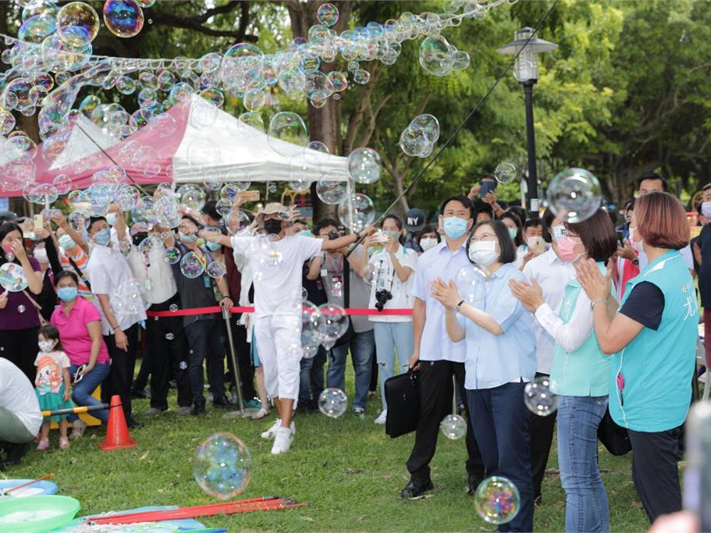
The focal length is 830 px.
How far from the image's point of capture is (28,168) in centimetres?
795

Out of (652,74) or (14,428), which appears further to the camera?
(652,74)

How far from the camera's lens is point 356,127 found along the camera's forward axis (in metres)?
17.5

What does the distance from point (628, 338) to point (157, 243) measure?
18.5 feet

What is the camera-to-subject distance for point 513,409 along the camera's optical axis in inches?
178

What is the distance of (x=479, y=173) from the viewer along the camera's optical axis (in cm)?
3319

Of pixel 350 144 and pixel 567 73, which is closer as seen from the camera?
pixel 350 144

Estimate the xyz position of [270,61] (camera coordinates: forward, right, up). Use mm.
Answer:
(8272, -848, 2047)

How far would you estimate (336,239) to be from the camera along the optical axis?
7.22 metres

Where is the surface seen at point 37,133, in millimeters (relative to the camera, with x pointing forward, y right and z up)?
(17006, -6530, 2721)

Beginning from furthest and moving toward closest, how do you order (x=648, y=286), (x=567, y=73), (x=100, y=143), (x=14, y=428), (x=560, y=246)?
(x=567, y=73) > (x=100, y=143) > (x=14, y=428) > (x=560, y=246) > (x=648, y=286)

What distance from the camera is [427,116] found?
6.80 m

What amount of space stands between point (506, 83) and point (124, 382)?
17911 mm

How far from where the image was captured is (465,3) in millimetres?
8564

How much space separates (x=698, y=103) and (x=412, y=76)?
71.9 feet

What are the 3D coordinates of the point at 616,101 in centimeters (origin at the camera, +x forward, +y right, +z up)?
(3320, 1046, 662)

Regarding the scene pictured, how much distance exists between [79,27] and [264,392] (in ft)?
12.6

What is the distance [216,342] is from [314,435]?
187 cm

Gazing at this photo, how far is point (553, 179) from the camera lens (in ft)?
13.2

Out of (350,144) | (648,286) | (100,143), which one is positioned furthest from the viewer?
(350,144)

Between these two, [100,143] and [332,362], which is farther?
[100,143]

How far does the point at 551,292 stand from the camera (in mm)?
5193

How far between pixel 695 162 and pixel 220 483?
41.0m
